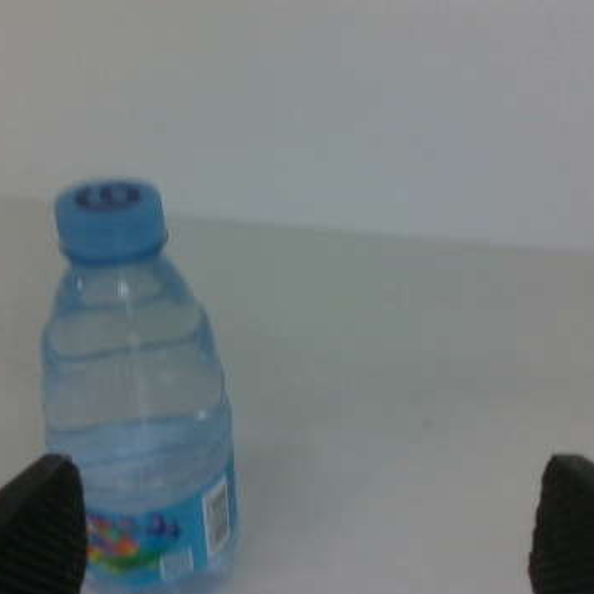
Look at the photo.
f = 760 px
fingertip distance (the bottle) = 13.1cm
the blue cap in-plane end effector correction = 5.4cm to the left, 2.0cm up
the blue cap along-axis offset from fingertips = 11.1cm
